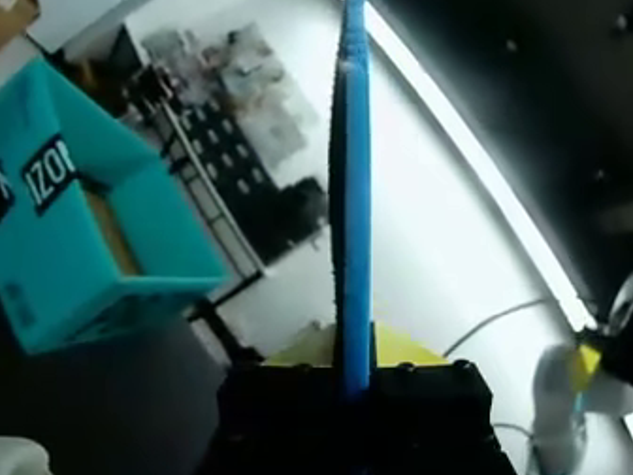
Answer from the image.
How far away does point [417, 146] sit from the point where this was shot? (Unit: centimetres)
317.5
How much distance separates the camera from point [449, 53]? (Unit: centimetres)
295.0
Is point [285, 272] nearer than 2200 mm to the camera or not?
no
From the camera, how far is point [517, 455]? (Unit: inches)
114.8
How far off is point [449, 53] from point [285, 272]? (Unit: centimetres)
225.4
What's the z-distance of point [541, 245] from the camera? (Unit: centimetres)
268.5
